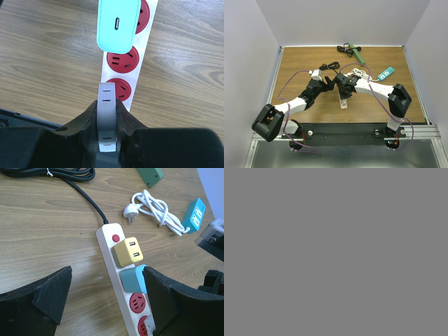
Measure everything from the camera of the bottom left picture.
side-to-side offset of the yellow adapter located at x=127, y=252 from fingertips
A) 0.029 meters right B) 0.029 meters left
A)
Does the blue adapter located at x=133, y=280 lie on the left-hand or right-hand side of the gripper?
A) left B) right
B)
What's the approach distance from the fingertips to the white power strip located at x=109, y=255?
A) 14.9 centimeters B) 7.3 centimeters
B)
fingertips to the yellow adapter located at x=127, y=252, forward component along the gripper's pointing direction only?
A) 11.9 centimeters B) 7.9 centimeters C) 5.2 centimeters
C)
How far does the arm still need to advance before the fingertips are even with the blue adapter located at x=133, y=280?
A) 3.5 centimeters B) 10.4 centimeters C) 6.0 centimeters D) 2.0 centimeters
D)
